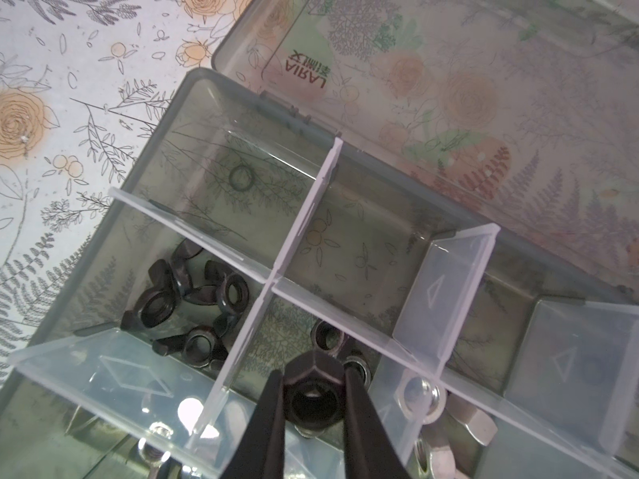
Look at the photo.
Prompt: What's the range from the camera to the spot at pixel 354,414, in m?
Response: Approx. 0.068m

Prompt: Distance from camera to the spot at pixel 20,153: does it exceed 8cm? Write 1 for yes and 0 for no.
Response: 1

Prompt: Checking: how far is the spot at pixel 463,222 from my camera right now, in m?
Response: Approx. 0.125m

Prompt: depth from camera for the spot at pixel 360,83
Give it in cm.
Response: Approx. 17.6cm

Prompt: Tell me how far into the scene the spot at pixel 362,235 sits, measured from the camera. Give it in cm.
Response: Approx. 16.5cm

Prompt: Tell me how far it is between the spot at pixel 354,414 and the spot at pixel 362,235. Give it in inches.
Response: Approx. 4.2in

